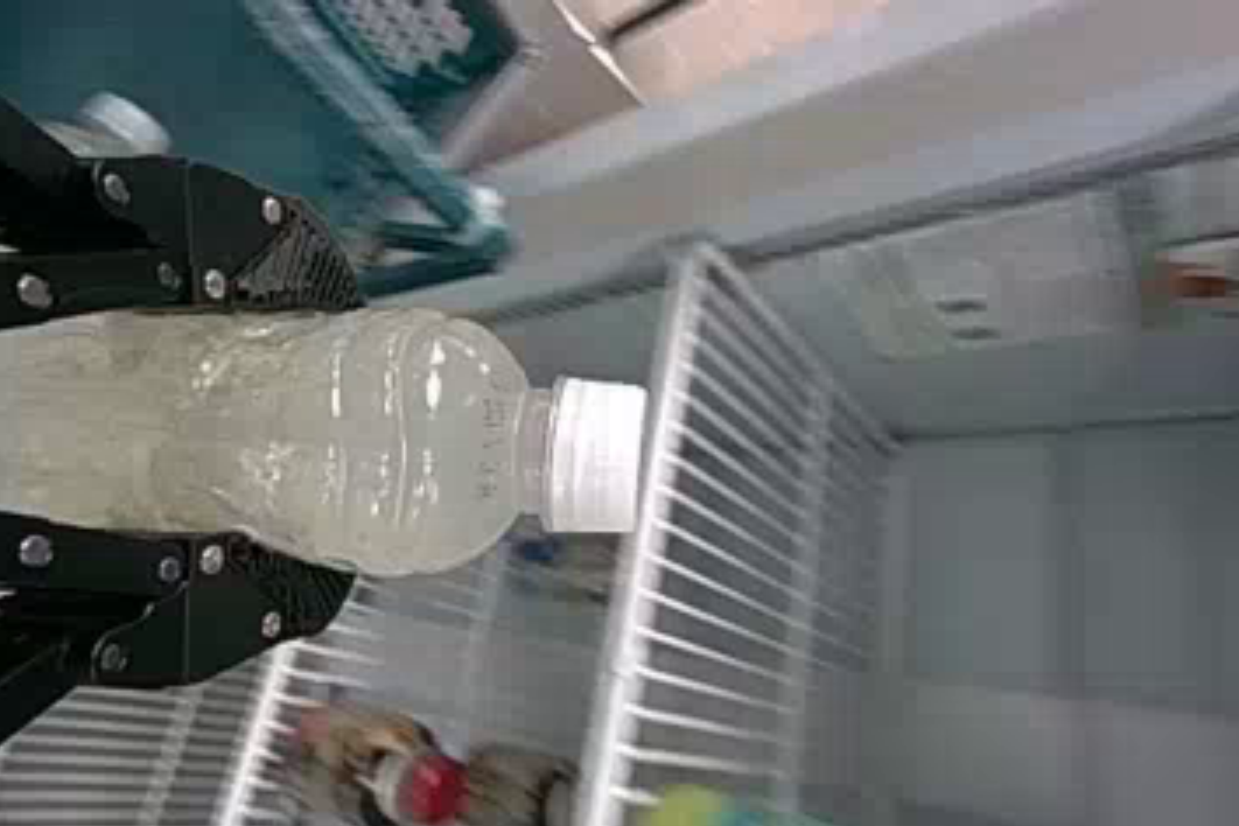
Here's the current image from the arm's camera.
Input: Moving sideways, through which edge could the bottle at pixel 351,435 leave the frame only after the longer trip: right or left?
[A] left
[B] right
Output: B
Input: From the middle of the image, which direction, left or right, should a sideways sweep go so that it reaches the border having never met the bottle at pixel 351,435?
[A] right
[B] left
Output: A
